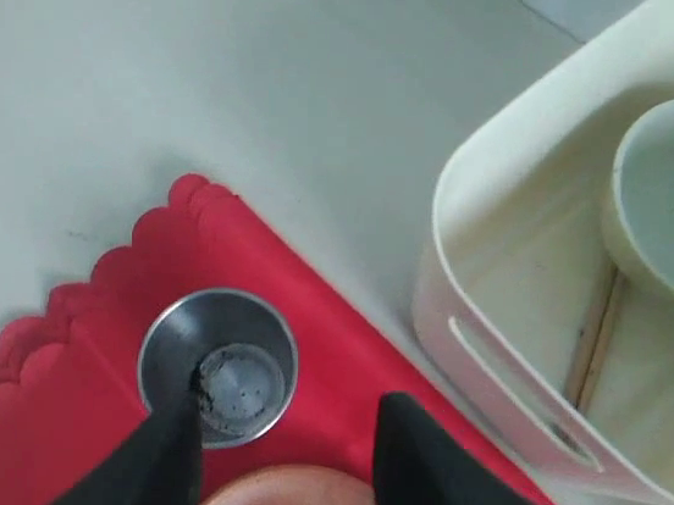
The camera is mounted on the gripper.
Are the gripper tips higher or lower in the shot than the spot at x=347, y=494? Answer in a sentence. The gripper tips are higher in the shot.
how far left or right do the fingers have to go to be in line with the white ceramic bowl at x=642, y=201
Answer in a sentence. The sideways correction needed to align the end effector with the white ceramic bowl is 219 mm right.
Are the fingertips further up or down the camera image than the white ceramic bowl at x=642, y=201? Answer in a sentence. The fingertips are further down in the camera image.
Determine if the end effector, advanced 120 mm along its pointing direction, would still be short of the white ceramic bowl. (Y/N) Y
